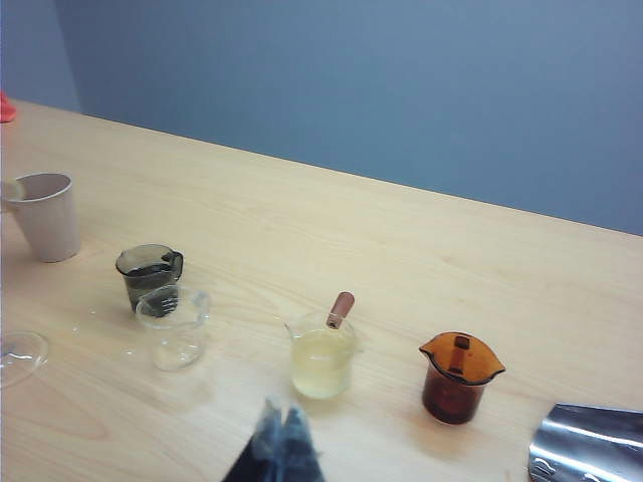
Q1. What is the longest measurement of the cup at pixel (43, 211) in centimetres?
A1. 10.9 centimetres

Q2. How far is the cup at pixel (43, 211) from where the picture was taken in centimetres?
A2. 52.7 centimetres

